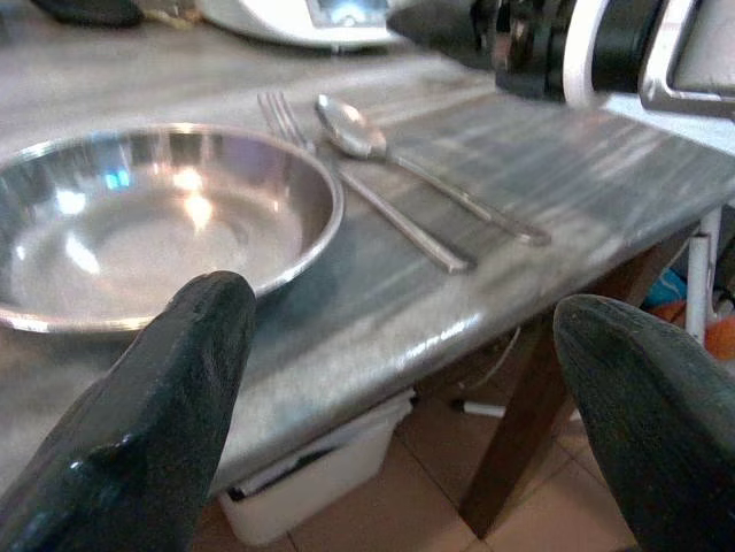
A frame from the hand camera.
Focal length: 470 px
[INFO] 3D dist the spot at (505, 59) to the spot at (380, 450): 29.4 inches
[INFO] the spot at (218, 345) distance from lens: 3.1 inches
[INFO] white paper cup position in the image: not in view
